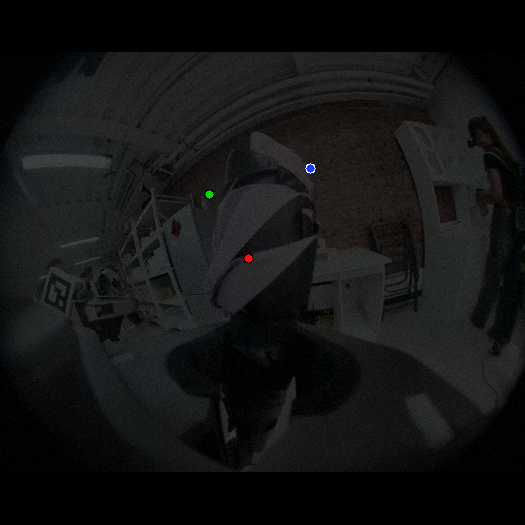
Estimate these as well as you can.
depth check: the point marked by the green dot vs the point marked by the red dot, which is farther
the point marked by the green dot

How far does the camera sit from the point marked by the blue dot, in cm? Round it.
about 106 centimeters

